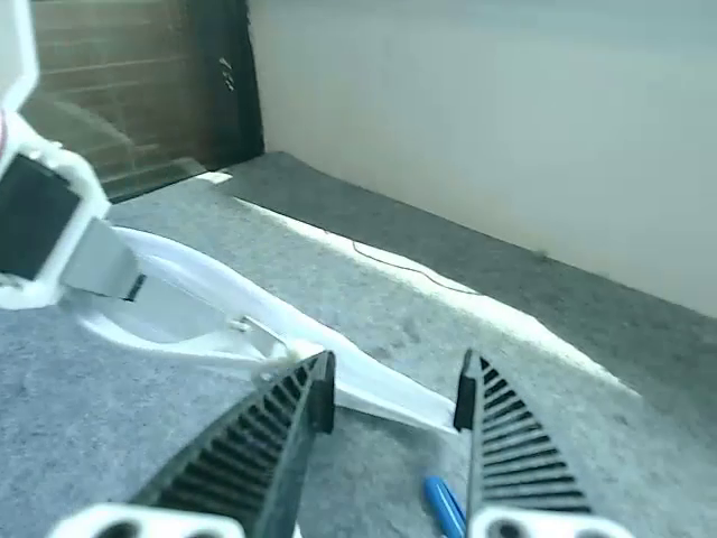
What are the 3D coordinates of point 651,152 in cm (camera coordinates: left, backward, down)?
(-21.3, -38.6, -8.9)

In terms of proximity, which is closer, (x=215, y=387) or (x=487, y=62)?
(x=215, y=387)

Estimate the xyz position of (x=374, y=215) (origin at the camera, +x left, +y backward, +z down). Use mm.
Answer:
(-4, -566, -60)

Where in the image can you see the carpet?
[387,499]

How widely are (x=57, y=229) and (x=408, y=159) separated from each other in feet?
1.450

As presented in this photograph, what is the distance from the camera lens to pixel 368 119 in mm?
577

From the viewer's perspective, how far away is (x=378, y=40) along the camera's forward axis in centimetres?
51.6

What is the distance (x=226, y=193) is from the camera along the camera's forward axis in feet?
2.032

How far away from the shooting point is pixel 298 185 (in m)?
0.633

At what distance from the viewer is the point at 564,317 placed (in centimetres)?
41.9

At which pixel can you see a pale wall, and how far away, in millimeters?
(504, 135), 466 millimeters

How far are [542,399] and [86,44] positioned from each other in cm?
60.1

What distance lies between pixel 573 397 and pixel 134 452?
292 mm

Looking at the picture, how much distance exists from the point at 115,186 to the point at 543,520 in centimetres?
69.8

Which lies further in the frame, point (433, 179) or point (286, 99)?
point (286, 99)

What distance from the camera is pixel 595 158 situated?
16.47 inches

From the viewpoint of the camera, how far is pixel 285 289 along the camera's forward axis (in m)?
0.458

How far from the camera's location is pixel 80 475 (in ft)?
1.017

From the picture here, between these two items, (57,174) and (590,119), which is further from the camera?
(590,119)
